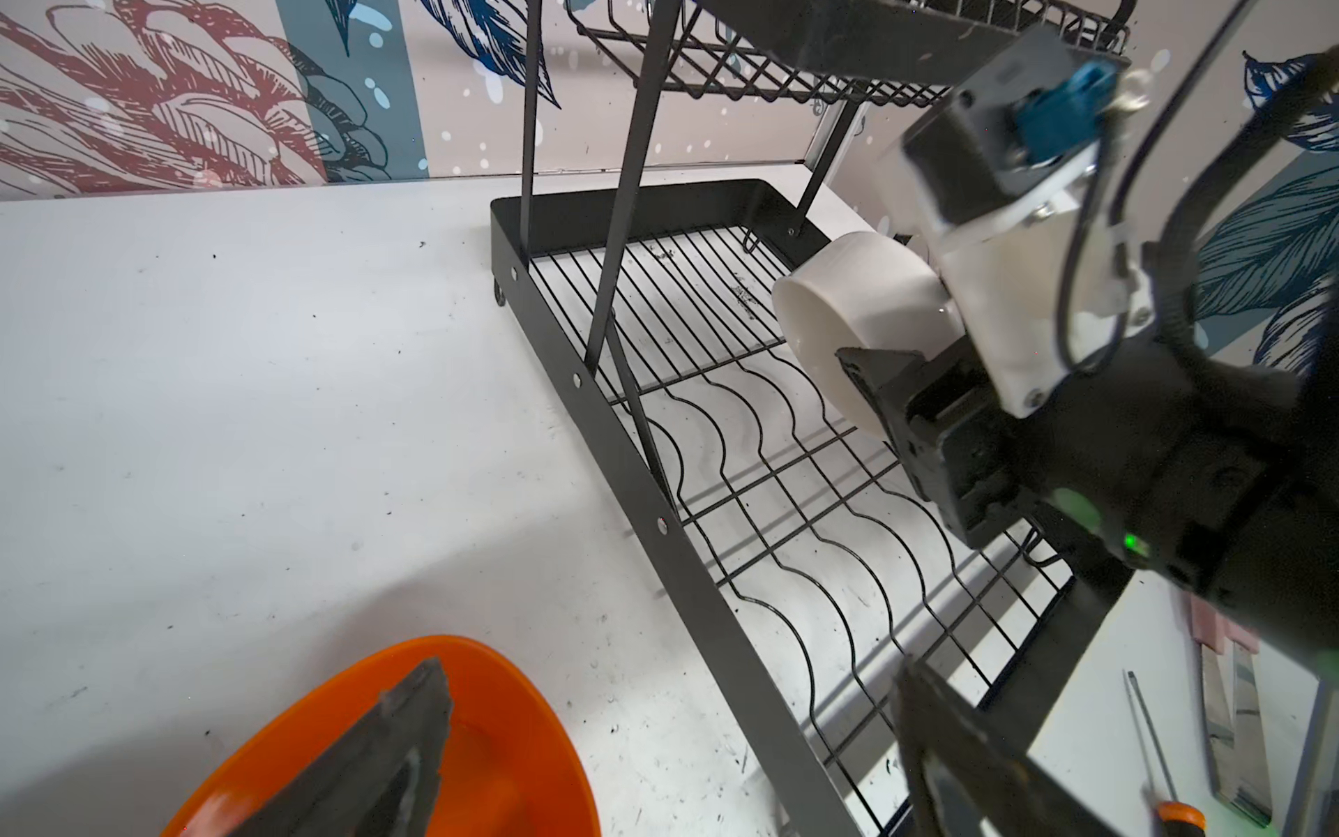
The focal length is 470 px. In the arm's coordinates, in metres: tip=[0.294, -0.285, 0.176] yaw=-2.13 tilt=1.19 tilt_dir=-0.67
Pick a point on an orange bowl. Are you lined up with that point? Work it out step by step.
Orange bowl: pixel (522, 740)
Spot straight below the gripper: (571, 772)
Offset right in the image ~ -0.024 m
Offset up in the image ~ 0.007 m
Image right, in the arm's axes = (cos(yaw), sin(yaw)) = (cos(-2.13), sin(-2.13)) = (-0.531, -0.848)
Image up, in the arm's axes = (-sin(yaw), cos(yaw)) = (0.848, -0.531)
Move = offset right * image right + offset up * image up = -0.024 * (-0.531, -0.848) + 0.007 * (0.848, -0.531) = (0.019, 0.017) m
Target = tip + move = (0.294, -0.285) + (0.019, 0.017) = (0.313, -0.268) m
Distance to move = sqrt(0.019**2 + 0.017**2) = 0.025 m
Lined up (within 0.02 m)? 0.025 >= 0.02, so no
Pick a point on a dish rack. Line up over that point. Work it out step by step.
Dish rack: pixel (619, 448)
Spot straight below the gripper: (571, 772)
Offset right in the image ~ 0.006 m
Offset up in the image ~ 0.139 m
Image right, in the arm's axes = (cos(yaw), sin(yaw)) = (cos(-2.13), sin(-2.13)) = (-0.531, -0.848)
Image up, in the arm's axes = (-sin(yaw), cos(yaw)) = (0.848, -0.531)
Move = offset right * image right + offset up * image up = 0.006 * (-0.531, -0.848) + 0.139 * (0.848, -0.531) = (0.115, -0.079) m
Target = tip + move = (0.294, -0.285) + (0.115, -0.079) = (0.409, -0.364) m
Distance to move = sqrt(0.115**2 + (-0.079)**2) = 0.140 m
Lined up before the move (within 0.02 m)? 0.140 >= 0.02, so no
